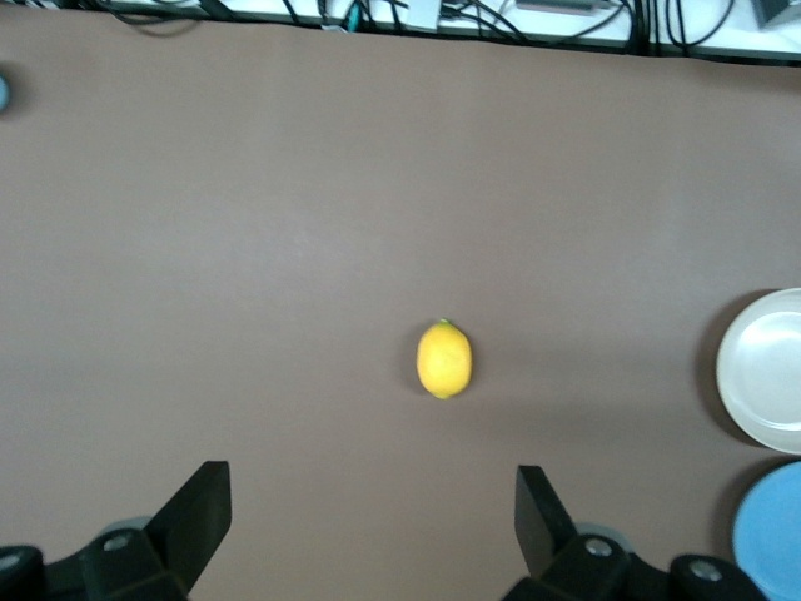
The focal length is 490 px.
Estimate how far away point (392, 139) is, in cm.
60.8
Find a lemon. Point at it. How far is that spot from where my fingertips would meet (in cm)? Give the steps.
Where the fingertips would meet: pixel (373, 489), depth ≈ 16.4 cm
Lemon: pixel (443, 349), depth ≈ 55.2 cm
Forward = object depth − fingertip depth = 55.2 − 16.4 = 38.8 cm
Right of the fingertips ≈ 5.5 cm
Down from the fingertips ≈ -1.2 cm
Total distance = √(forward² + right² + down²) = √(38.8² + 5.5² + (-1.2)²) = 39.2 cm
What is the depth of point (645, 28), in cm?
59.6
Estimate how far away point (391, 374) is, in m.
0.610
